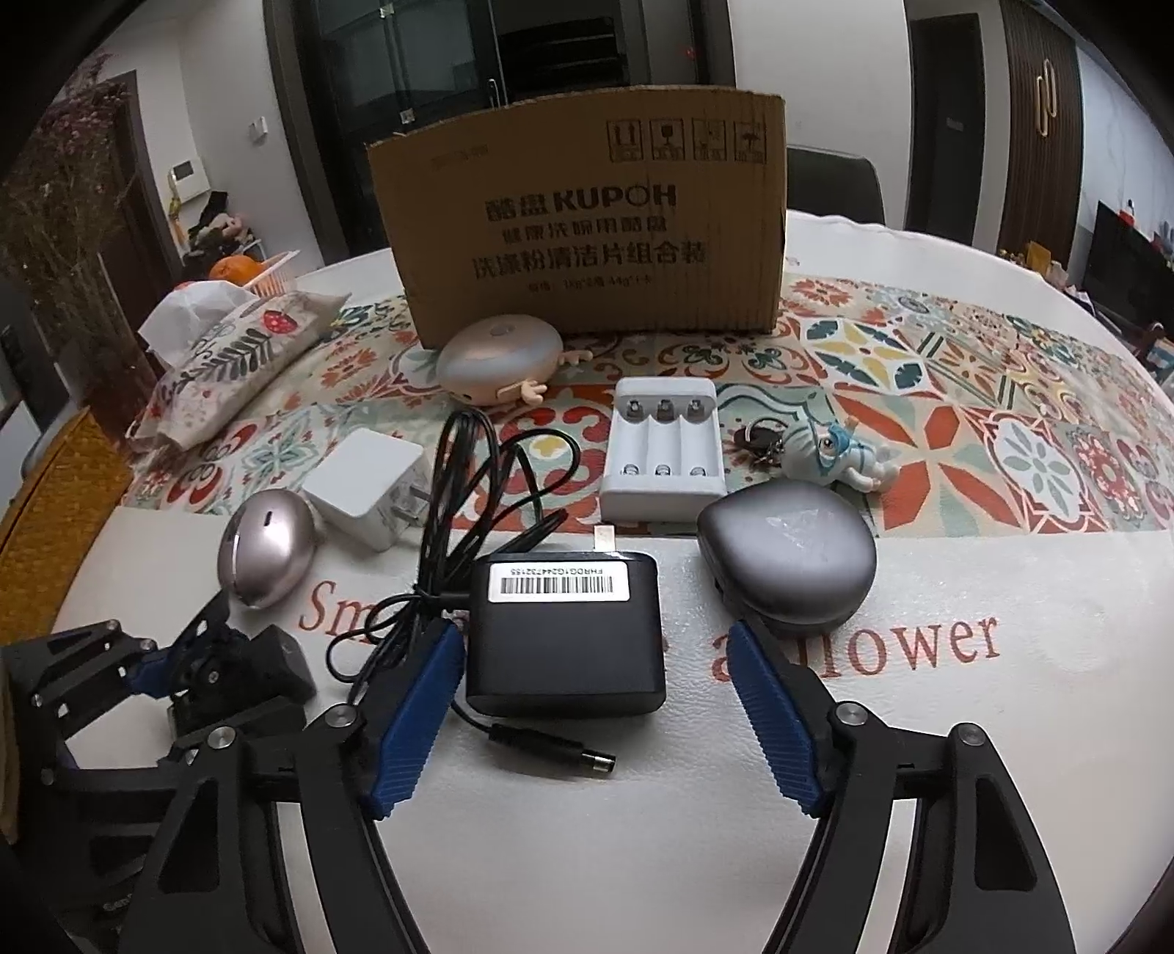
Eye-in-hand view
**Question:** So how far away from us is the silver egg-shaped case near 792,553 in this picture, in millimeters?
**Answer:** I'd estimate 122 millimeters.

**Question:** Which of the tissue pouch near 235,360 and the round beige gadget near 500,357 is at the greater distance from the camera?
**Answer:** The tissue pouch is farther.

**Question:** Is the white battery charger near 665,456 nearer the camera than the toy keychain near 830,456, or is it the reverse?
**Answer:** the toy keychain

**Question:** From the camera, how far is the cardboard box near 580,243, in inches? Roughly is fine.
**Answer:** About 9 inches from the camera.

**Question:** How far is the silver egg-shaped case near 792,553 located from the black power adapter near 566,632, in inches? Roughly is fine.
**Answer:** 3 inches or so.

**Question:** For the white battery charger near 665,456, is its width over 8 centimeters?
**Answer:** No.

